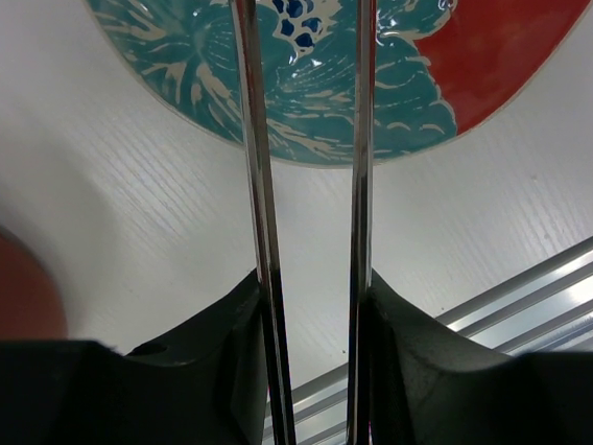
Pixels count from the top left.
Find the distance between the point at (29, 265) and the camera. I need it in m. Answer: About 0.22 m from the camera.
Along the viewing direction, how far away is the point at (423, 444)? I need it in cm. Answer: Roughly 6 cm from the viewpoint.
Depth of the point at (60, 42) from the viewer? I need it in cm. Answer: Its depth is about 19 cm.
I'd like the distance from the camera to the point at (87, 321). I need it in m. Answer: 0.26 m or so.
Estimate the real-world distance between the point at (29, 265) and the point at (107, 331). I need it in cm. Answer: My estimate is 7 cm.
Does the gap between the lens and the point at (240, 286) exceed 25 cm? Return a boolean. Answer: False
